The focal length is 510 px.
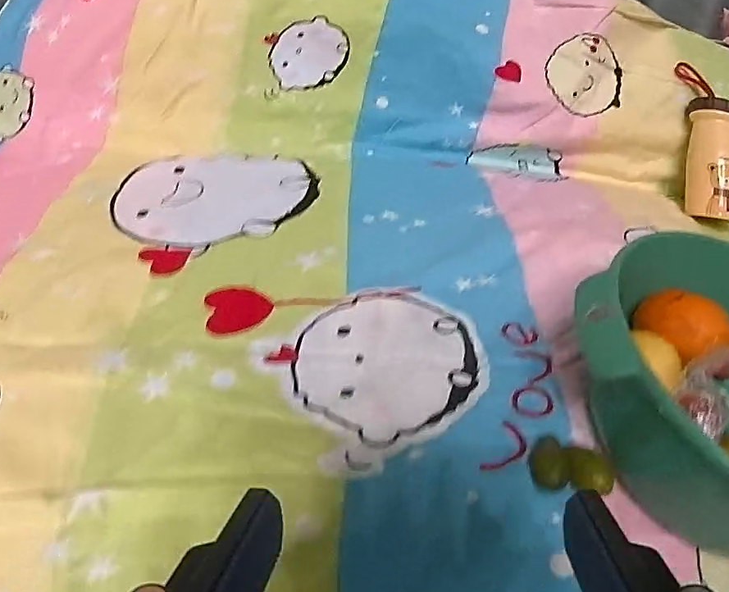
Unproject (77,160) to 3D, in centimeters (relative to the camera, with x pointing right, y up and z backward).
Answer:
(-27.5, 13.7, -41.4)

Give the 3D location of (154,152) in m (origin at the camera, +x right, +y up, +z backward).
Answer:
(-0.200, 0.139, -0.435)

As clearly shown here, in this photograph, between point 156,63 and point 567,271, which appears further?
point 156,63

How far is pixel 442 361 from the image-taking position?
26.9 centimetres

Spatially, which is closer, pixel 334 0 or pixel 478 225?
pixel 478 225

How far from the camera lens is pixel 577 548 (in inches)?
3.72

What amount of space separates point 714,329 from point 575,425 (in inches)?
4.03

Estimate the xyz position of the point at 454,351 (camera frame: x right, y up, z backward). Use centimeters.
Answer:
(5.0, -3.0, -27.5)

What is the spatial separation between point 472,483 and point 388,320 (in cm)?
11.0

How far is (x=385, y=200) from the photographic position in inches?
15.60

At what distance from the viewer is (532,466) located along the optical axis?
8.55 inches

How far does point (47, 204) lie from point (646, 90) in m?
0.60

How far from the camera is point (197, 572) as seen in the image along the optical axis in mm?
78

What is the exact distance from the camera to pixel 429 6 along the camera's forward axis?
0.44 meters

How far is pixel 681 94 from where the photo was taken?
460mm

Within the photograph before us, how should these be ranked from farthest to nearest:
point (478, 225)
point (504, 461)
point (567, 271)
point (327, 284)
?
point (478, 225) → point (567, 271) → point (327, 284) → point (504, 461)

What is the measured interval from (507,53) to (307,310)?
346 mm

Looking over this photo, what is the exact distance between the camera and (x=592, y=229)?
0.39 metres

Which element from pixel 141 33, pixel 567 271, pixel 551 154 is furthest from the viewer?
pixel 551 154

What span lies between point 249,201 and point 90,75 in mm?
253

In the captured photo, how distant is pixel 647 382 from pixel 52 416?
0.28 meters

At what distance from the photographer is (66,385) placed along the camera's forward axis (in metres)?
0.23

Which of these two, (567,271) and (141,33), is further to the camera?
(141,33)
